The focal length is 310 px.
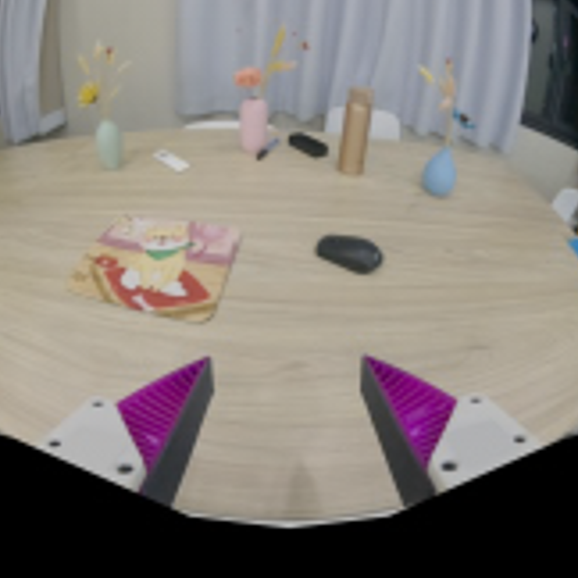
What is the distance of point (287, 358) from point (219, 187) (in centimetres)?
42.2

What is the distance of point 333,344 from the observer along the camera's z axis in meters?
0.386

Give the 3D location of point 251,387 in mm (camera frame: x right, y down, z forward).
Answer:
(-42, 112, 339)

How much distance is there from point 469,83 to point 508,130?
388mm

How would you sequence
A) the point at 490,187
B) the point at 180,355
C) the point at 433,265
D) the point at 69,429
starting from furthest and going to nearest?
the point at 490,187, the point at 433,265, the point at 180,355, the point at 69,429

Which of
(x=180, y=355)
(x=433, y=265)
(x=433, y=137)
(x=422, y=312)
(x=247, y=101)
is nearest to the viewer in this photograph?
(x=180, y=355)

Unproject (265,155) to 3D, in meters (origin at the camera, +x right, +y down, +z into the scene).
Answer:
(-0.060, -0.341, 0.749)

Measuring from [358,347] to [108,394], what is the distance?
310 millimetres

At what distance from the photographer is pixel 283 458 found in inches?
11.18

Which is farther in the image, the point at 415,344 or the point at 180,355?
the point at 415,344

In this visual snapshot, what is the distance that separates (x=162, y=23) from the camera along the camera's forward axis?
86.6 cm

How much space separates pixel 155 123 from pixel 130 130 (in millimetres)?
143

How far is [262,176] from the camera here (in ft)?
2.218

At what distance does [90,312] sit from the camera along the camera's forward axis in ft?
1.241

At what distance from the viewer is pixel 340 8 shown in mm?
855

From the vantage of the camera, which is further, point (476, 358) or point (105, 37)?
point (105, 37)

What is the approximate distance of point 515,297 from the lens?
0.458 metres

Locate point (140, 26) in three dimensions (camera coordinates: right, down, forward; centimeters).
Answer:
(-65.6, -109.6, 85.9)

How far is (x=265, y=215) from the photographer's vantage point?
0.566 metres

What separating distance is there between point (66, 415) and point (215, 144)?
0.773 m

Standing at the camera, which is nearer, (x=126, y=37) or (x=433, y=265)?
(x=433, y=265)

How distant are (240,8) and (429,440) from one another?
1.391m

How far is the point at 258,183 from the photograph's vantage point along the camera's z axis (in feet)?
2.131
